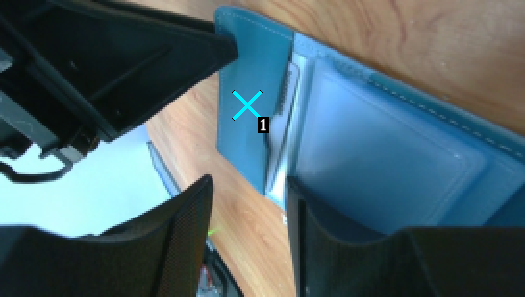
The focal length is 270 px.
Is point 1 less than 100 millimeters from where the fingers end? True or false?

true

